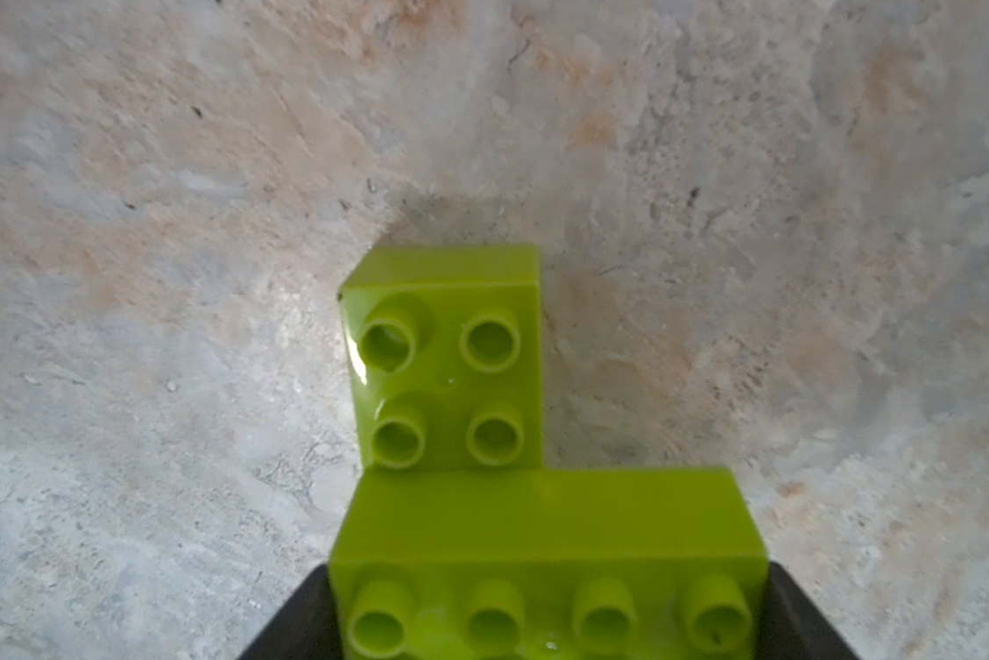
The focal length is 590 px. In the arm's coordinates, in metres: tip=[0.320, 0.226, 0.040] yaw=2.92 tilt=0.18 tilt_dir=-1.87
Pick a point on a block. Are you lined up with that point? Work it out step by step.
Block: pixel (535, 596)
Going straight down, the gripper lands at: (542, 585)
Gap right in the picture ~ -0.001 m
Gap up in the picture ~ 0.007 m
Picture right, in the arm's axes = (cos(yaw), sin(yaw)) = (cos(2.92), sin(2.92)) = (-0.976, 0.220)
Picture up, in the arm's axes = (-sin(yaw), cos(yaw)) = (-0.220, -0.976)
Move = gap right * picture right + gap up * picture up = -0.001 * (-0.976, 0.220) + 0.007 * (-0.220, -0.976) = (-0.001, -0.007) m
Goal = tip + move = (0.320, 0.226) + (-0.001, -0.007) = (0.319, 0.219) m
Length of the move = sqrt((-0.001)**2 + (-0.007)**2) = 0.007 m
Lined up (within 0.02 m)? 0.007 < 0.02, so yes
